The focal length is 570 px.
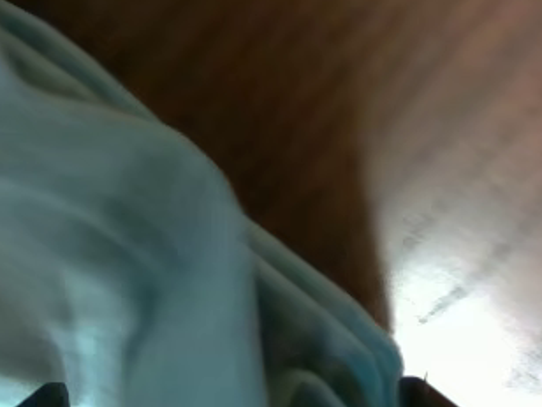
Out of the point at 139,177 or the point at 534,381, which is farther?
the point at 534,381

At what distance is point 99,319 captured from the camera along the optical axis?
9.7cm

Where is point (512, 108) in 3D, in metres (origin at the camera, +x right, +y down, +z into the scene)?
(0.035, -0.014, 0.087)

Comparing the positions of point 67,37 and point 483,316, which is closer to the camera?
point 67,37

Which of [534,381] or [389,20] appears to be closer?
[389,20]

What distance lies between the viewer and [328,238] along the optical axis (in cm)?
9.3

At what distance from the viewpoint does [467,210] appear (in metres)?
0.092

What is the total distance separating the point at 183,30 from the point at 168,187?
0.023 metres

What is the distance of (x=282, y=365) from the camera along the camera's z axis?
0.097 meters

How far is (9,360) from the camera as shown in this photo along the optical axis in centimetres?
10.0

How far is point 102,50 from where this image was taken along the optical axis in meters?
0.080

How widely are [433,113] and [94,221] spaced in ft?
0.179

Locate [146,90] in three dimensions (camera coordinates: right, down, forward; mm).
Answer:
(-18, -16, 83)

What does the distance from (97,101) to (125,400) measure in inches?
2.17

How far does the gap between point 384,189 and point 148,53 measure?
0.134ft

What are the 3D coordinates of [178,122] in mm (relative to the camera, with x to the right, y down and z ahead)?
(-14, -12, 85)

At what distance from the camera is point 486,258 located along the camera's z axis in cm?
9.6

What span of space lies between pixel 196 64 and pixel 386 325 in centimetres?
5.4

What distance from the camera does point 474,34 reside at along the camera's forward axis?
0.082 metres

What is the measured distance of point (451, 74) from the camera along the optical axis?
0.084 metres
